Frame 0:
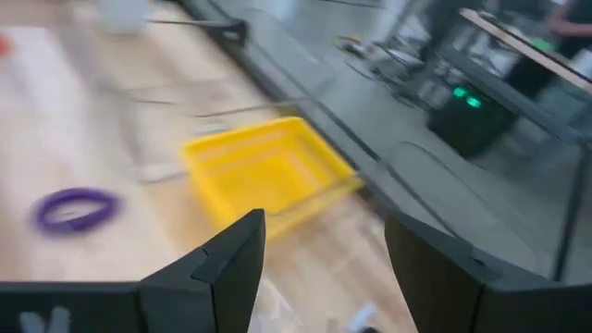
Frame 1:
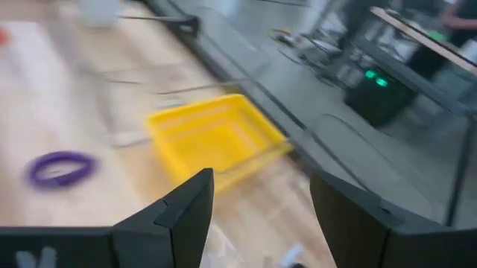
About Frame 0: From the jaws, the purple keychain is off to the left as seen in the photo.
